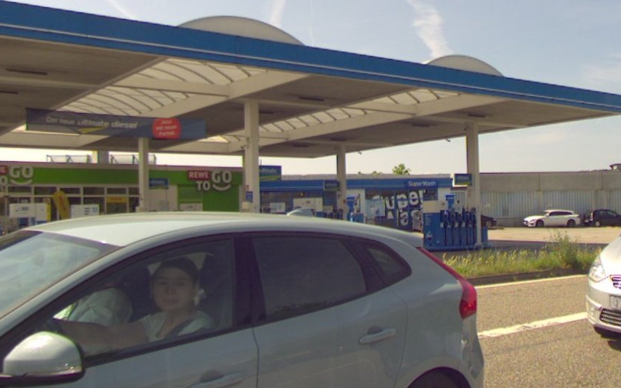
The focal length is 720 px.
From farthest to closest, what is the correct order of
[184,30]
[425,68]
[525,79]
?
[525,79]
[425,68]
[184,30]

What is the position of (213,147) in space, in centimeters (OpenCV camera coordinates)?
(-515, -239, 3894)

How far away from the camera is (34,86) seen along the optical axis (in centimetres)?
2019

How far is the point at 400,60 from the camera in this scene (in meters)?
20.5

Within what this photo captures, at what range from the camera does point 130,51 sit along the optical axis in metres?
16.0

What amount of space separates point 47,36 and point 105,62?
2.65m

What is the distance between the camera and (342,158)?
36321 millimetres

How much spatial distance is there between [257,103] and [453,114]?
879 centimetres

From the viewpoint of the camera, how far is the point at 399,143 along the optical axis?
38.1 metres

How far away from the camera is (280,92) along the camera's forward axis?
22.4 metres

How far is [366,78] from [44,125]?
8.88 metres

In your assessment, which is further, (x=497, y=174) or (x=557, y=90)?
(x=497, y=174)

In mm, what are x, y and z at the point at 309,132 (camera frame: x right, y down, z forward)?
(21, -2701, 33142)

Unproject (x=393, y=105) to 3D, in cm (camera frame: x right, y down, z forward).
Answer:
(310, -316, 2667)

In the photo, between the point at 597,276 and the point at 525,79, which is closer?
the point at 597,276

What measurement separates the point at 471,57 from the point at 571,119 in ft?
29.6

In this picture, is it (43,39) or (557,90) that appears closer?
(43,39)

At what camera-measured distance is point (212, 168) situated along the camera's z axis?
39.8m

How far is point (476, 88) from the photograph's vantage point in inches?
883

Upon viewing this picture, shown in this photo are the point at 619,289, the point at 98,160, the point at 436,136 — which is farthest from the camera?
the point at 98,160

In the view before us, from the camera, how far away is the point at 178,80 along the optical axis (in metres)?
21.8

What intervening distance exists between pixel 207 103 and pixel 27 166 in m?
14.1

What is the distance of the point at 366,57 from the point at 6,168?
20808 mm
